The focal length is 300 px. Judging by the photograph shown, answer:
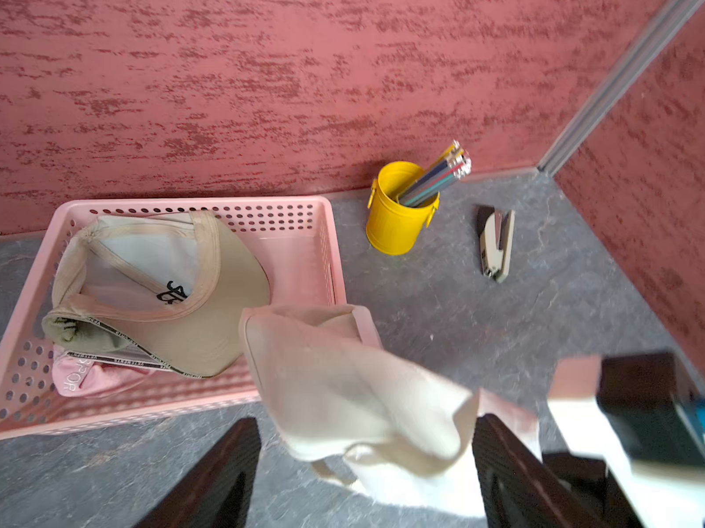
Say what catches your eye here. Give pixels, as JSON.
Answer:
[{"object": "cream cap", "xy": [350, 387]}]

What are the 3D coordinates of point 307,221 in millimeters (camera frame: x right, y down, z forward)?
(-71, -65, 482)

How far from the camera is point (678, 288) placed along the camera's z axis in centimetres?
53.3

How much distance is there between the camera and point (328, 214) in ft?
1.44

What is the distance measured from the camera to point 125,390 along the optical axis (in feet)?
1.16

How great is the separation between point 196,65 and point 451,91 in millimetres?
373

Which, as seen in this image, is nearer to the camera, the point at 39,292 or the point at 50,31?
the point at 50,31

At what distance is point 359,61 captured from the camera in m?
0.40

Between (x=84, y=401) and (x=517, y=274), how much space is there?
63.4 centimetres

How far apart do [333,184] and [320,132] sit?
0.12m

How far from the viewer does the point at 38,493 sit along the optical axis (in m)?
0.32

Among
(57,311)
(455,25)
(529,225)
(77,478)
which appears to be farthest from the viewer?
(529,225)

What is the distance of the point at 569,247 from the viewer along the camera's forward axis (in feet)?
1.93

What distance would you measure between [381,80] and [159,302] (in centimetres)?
41.7

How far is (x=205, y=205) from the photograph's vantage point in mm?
431

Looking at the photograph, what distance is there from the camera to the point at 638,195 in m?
0.57

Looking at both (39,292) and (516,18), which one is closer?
(39,292)

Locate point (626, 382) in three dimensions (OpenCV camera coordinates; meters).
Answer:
(0.108, 0.044, 0.112)
